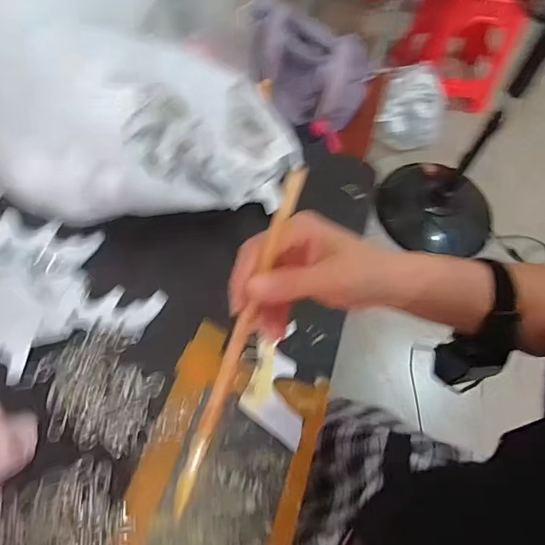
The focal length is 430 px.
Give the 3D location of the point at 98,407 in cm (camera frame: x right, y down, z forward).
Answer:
(-22.9, 17.6, 58.1)

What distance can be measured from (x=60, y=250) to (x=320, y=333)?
403 millimetres

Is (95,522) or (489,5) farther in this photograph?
(489,5)

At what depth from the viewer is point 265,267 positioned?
285mm

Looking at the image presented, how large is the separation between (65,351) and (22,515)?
0.627 feet

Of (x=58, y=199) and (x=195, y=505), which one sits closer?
(x=195, y=505)

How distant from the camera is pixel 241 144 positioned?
27.35 inches

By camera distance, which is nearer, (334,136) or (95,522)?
(95,522)

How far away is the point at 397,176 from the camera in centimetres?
162.2

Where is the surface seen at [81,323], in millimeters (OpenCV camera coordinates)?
(-271, 71, 618)

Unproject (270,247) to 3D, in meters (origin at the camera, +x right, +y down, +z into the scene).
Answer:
(-0.001, -0.017, 0.284)

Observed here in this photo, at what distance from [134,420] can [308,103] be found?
728 mm

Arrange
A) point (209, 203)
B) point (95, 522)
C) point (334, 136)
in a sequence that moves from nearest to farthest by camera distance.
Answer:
point (95, 522)
point (209, 203)
point (334, 136)

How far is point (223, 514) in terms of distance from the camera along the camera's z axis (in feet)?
1.786

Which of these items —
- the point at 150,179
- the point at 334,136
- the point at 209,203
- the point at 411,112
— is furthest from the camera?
the point at 411,112

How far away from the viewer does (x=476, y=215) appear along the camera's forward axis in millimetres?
1562

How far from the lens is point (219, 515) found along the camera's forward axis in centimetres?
54.4

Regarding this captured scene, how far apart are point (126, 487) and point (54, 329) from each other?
0.233 m

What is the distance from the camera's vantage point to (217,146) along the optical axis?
0.672 metres

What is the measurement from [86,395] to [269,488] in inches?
10.52

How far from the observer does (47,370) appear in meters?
0.595

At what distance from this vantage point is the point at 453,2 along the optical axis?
1542mm

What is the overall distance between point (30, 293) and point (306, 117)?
2.180 ft
